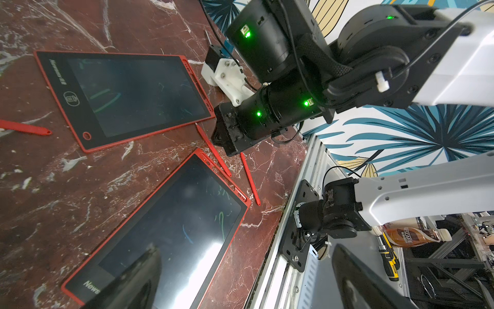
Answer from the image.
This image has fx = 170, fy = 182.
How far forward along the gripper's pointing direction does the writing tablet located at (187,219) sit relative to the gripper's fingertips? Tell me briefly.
13.1 centimeters more.
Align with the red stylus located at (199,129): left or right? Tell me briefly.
From what I can see, left.
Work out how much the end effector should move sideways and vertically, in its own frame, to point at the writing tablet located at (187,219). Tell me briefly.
Shift 8.9 centimeters left and 11.5 centimeters down.
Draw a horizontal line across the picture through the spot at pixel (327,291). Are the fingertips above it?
Yes.
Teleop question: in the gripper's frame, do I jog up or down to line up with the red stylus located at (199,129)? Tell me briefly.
Move the gripper down.
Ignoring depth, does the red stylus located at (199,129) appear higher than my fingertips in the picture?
Yes.
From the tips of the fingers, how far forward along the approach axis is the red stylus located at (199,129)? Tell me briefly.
25.8 centimeters or so.
